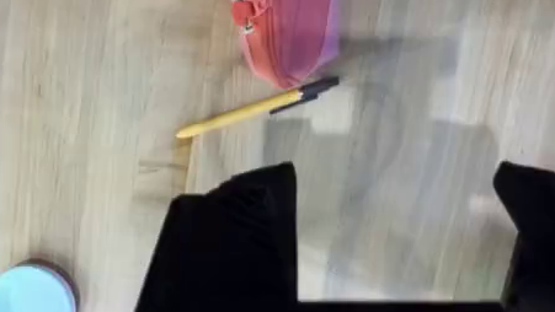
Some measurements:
the spot at pixel (348, 249) → the pale blue round lid at (31, 305) length ... 296 millimeters.
the pale blue round lid at (31, 305) distance to camera ... 426 millimeters.
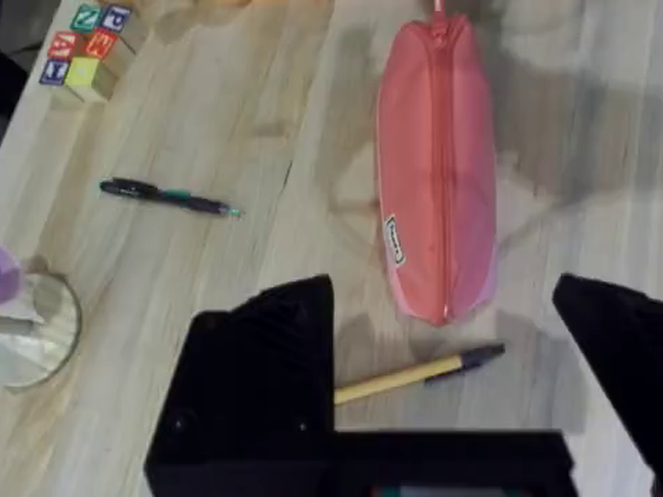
the spot at pixel (434, 196) → the yellow pen at (417, 373) length ... 138 millimeters.
the yellow pen at (417, 373) distance to camera ... 380 millimeters.
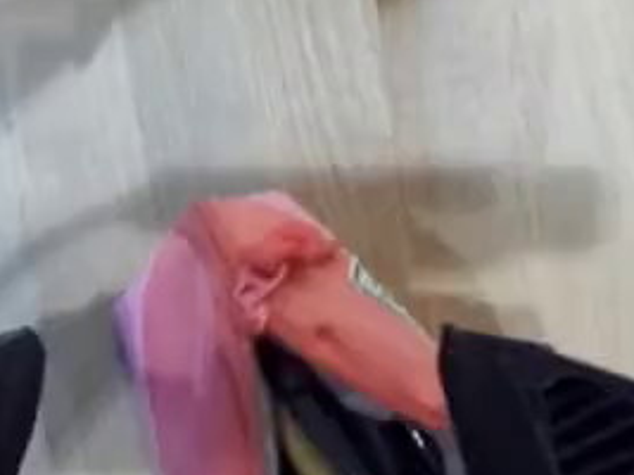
the spot at pixel (601, 269) → the spot at pixel (1, 319) length ... 223 millimeters.
the spot at pixel (601, 269) distance to camera ... 327 millimeters.
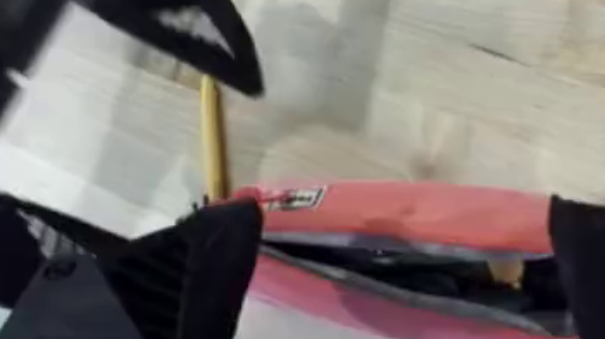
the spot at pixel (202, 2) → the spot at pixel (199, 57) length ... 27 millimeters.
the spot at pixel (185, 102) distance to camera ... 464 millimeters.
